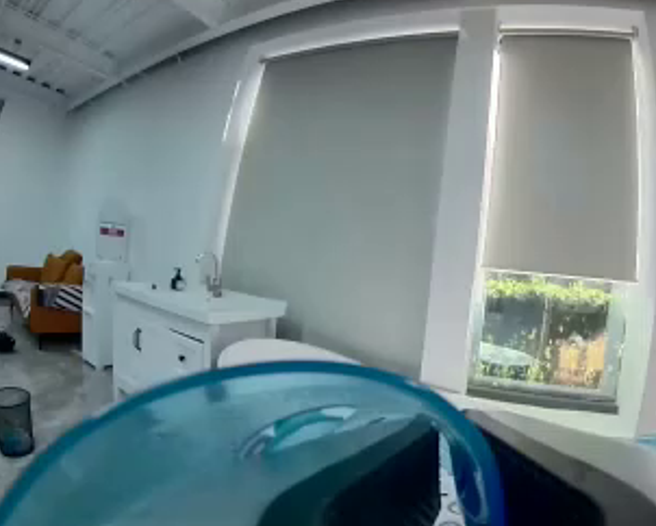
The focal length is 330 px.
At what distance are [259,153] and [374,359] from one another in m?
1.55

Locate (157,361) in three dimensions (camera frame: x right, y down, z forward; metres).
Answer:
(-0.914, 0.507, 1.728)

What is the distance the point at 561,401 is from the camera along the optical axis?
1.32 m

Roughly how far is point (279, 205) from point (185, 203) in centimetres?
77.2

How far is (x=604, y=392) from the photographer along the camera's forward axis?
4.067 ft

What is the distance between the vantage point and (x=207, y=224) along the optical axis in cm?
225.7

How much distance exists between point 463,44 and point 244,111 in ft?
5.15

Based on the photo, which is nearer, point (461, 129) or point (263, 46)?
point (461, 129)

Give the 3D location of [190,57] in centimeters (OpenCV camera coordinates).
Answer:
(-129.0, -172.4, 264.5)

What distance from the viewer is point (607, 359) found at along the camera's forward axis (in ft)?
4.09

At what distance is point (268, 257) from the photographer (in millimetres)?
2144

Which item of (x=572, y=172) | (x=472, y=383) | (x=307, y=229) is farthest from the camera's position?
(x=307, y=229)

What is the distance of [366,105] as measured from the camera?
1849 millimetres

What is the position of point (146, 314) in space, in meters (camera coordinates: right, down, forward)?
(-0.983, 0.268, 1.778)

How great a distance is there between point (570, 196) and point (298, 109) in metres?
1.75

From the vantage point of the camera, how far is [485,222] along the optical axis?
4.745 feet

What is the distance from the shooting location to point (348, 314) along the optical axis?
71.76 inches

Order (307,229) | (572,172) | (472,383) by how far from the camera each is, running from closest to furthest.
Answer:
(572,172) < (472,383) < (307,229)

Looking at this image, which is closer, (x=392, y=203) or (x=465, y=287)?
(x=465, y=287)

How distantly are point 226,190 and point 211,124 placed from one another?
19.85 inches

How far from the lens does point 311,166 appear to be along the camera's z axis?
2.02 metres

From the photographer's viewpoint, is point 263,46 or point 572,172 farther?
point 263,46

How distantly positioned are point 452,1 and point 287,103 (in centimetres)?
123.6
